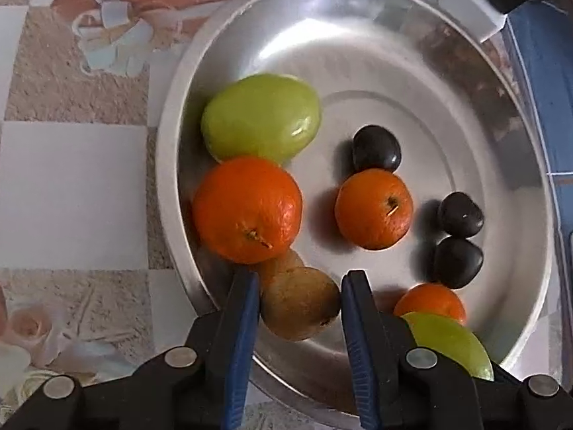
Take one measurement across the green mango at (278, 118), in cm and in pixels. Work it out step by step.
Real size ≈ 4.9 cm
Endpoints: (202, 114), (321, 121)
Size in the image = sqrt((321 - 202)^2 + (121 - 114)^2) = 119 px
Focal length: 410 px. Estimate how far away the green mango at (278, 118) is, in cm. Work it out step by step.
Distance from the camera = focal length * real size / size in the image = 410 * 4.9 / 119 = 16.9 cm
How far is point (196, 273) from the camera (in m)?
0.131
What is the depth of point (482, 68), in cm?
24.2
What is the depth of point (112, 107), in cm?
16.5
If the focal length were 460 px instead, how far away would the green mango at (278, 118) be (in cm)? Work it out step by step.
Distance from the camera = focal length * real size / size in the image = 460 * 4.9 / 119 = 18.9 cm
